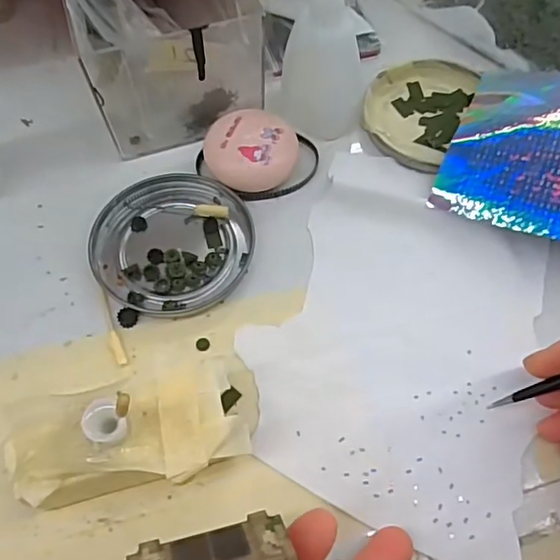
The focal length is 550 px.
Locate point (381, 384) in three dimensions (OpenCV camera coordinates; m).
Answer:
(0.045, 0.046, 0.245)

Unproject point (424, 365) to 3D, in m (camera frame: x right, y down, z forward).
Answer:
(0.065, 0.039, 0.249)

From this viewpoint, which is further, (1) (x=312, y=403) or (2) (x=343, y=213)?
(2) (x=343, y=213)

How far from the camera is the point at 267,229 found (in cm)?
28.5

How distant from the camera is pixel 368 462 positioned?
0.748ft

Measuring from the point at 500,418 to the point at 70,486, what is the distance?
174 millimetres

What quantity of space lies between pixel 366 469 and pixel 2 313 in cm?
18.3

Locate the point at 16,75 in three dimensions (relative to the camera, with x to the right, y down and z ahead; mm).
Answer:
(-164, -128, 342)

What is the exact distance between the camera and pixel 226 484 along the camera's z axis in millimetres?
225

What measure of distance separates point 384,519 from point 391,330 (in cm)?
8.1

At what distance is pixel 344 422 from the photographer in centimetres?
23.6

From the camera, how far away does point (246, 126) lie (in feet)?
0.93

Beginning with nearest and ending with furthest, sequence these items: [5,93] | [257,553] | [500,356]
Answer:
[257,553] → [500,356] → [5,93]

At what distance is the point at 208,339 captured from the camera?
0.25m

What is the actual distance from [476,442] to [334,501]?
66 millimetres

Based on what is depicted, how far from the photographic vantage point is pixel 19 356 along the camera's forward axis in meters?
0.25

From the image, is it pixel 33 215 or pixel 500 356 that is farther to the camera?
pixel 33 215

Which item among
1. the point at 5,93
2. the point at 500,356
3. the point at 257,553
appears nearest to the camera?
the point at 257,553

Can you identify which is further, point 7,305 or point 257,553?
point 7,305

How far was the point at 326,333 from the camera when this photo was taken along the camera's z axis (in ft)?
0.84

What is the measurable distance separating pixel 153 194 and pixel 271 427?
0.458 feet

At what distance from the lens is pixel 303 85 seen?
0.30 metres

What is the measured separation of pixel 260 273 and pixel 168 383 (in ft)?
0.26
